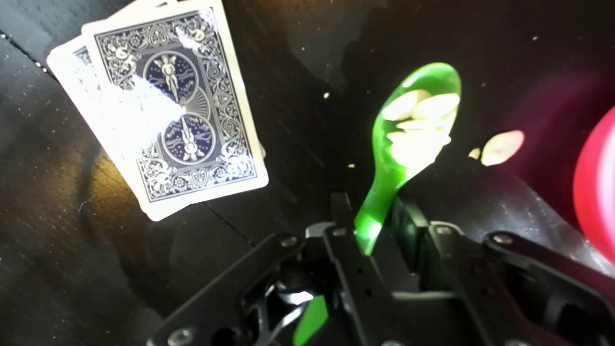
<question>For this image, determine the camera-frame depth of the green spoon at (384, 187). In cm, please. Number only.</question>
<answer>15.7</answer>
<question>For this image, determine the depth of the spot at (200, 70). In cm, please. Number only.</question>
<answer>16.0</answer>
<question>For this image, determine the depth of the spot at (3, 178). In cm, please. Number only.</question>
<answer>17.2</answer>
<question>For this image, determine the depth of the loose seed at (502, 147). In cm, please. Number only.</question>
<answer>17.0</answer>
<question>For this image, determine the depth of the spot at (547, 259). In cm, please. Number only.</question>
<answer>10.9</answer>
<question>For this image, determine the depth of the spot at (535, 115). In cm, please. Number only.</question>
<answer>16.7</answer>
